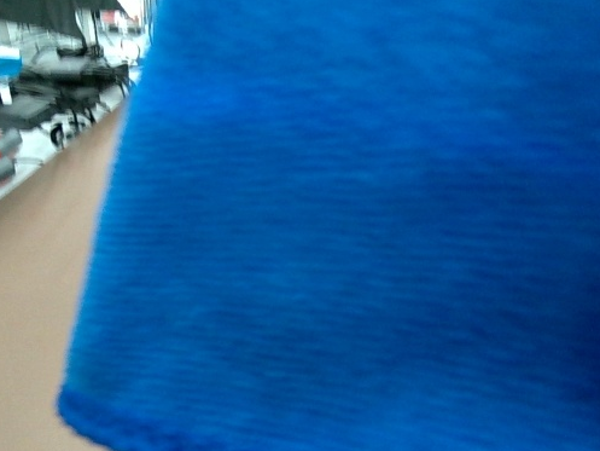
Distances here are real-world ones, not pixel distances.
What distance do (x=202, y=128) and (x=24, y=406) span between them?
1.187ft

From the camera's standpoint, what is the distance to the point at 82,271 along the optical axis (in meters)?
0.495

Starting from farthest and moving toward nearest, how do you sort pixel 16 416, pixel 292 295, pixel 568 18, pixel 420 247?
pixel 16 416, pixel 420 247, pixel 568 18, pixel 292 295

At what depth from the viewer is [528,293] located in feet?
0.318

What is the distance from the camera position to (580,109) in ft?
0.318

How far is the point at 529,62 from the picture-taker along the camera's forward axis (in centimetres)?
9.9

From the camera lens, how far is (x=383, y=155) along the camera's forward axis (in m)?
0.102

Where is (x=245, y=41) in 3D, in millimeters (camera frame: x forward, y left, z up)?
(108, 13, 42)

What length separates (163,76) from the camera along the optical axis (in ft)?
0.348

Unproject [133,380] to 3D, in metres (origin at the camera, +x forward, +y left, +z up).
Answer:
(0.088, 0.032, -0.030)

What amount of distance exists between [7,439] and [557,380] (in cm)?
34.8

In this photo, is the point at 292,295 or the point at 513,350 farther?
the point at 513,350

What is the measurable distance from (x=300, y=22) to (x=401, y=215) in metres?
0.055

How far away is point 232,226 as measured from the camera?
0.057m

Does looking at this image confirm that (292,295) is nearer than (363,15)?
Yes

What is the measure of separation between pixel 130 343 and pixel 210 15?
0.080 metres

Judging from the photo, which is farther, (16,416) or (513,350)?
(16,416)

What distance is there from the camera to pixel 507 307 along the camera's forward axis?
3.83 inches

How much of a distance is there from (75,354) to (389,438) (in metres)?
0.047

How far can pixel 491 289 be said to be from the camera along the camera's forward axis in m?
0.098

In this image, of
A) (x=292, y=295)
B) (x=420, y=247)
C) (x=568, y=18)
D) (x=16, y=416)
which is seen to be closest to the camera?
(x=292, y=295)

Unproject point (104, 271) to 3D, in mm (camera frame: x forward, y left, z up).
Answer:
(67, 29, -7)
